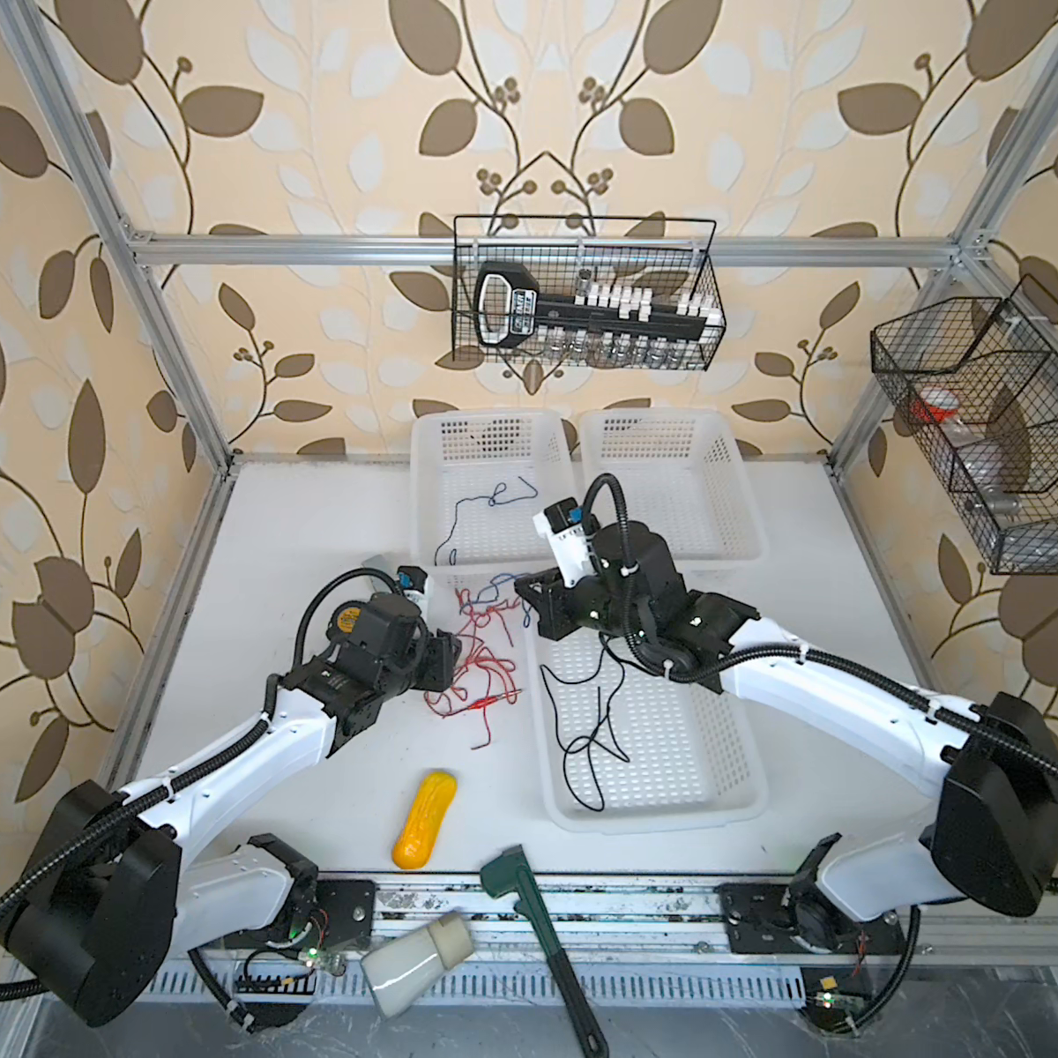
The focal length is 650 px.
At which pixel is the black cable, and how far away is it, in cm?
(605, 806), 82.2 cm
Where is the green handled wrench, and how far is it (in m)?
(510, 872), 0.775 m
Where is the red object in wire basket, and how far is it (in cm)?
(941, 404), 81.6 cm
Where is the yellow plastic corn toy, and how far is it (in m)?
(433, 802), 0.803 m
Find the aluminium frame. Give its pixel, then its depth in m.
(367, 912), 0.749 m
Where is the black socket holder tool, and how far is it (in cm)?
(509, 306), 85.1 cm
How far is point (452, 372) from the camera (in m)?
1.102
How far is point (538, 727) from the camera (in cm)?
79.6
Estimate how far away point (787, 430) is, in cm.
118.4
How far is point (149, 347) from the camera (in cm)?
103.8
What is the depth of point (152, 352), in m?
1.051
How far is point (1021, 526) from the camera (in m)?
0.631
